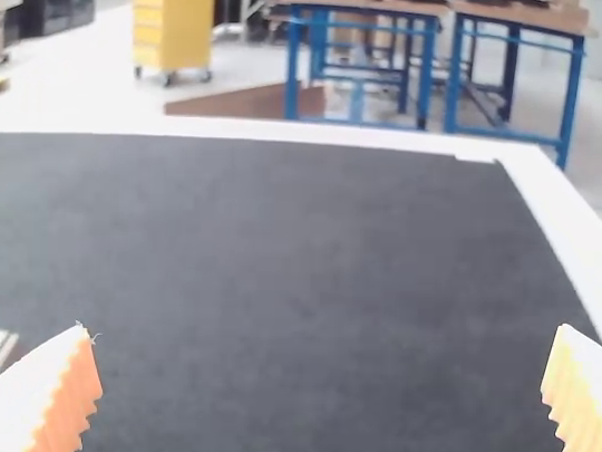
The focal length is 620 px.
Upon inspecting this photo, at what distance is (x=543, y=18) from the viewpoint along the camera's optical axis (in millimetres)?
2724

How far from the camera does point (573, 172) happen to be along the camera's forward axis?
143.09 inches

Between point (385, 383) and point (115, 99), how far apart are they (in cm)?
426.4

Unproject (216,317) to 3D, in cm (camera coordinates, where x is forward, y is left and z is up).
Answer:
(50.9, 7.1, -7.6)

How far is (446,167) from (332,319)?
48.1 cm

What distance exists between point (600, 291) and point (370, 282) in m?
0.264

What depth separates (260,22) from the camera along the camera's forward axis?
6.737 meters

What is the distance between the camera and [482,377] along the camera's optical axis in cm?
44.7

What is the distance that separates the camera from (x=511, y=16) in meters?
2.737

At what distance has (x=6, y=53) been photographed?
5803 mm

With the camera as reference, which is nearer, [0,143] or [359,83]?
[0,143]

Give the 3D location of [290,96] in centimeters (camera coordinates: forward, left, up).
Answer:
(313.3, 5.6, 67.2)

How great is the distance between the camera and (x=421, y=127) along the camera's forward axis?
3.320 meters

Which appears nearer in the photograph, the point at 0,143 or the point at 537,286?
the point at 537,286

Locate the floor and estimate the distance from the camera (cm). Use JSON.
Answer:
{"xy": [84, 69], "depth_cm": 532.2}

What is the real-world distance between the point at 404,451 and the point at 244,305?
0.211 meters

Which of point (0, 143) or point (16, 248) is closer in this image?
point (16, 248)

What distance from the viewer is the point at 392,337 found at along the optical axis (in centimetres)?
49.5
